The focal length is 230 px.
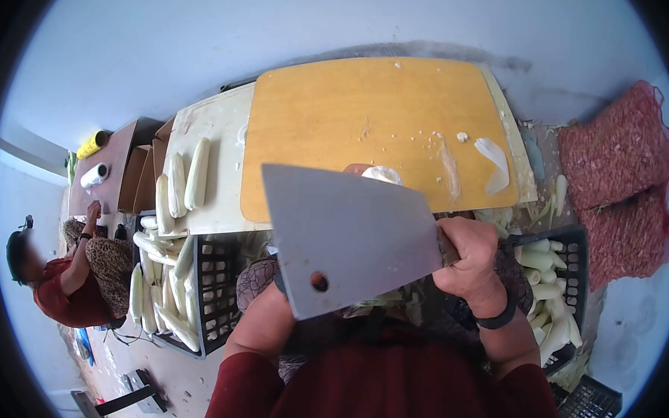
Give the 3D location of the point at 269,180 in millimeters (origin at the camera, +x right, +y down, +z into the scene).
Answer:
(-33, -14, 115)

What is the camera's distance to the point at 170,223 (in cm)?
46.5

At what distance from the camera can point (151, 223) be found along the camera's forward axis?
22.03 inches

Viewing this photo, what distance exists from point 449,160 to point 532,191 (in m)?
0.236

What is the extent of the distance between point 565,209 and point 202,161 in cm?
123.4

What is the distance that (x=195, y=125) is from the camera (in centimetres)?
54.0

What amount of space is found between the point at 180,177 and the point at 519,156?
0.825 m

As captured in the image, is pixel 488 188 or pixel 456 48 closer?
pixel 488 188

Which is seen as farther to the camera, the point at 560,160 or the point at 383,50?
the point at 560,160

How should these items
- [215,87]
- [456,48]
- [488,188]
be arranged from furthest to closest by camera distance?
[215,87], [456,48], [488,188]

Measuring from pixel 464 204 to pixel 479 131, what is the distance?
0.179m

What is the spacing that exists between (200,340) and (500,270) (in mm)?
736

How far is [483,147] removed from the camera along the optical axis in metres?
0.401

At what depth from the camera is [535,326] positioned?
1.250 ft

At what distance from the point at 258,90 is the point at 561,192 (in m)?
1.084

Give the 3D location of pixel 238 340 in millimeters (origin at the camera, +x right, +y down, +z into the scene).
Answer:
(-130, 177, 254)

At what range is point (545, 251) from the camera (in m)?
0.440

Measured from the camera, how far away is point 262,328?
253 millimetres

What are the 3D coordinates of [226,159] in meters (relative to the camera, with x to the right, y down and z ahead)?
(-0.250, -0.113, 0.483)

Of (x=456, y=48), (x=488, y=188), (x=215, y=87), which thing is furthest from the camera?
(x=215, y=87)

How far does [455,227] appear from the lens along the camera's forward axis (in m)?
0.204

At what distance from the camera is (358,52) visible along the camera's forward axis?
49.5 cm
